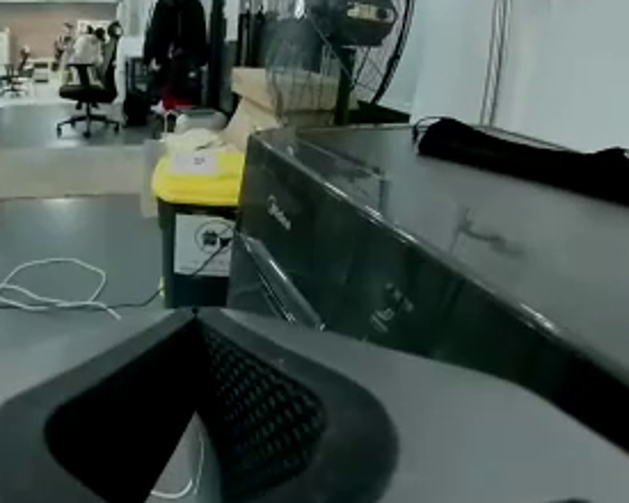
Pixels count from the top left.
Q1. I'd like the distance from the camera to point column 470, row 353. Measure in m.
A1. 0.179 m

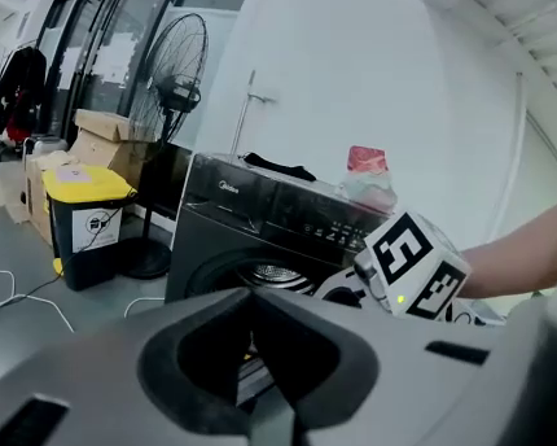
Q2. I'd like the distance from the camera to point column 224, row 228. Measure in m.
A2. 0.436 m

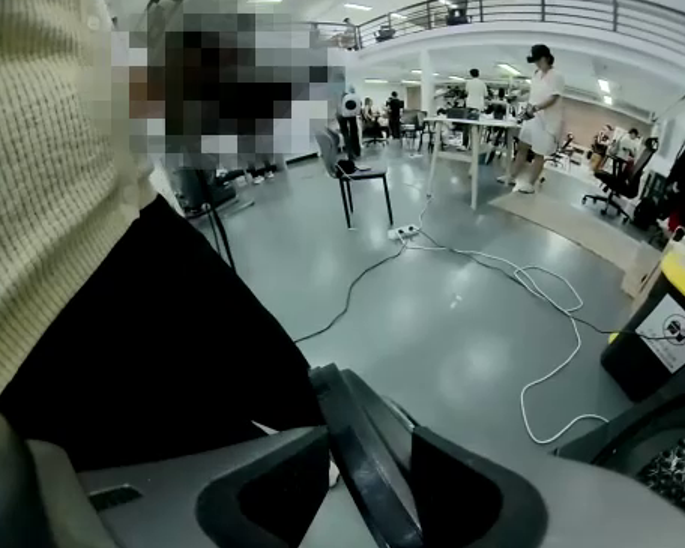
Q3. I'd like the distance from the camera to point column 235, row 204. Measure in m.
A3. 3.112 m

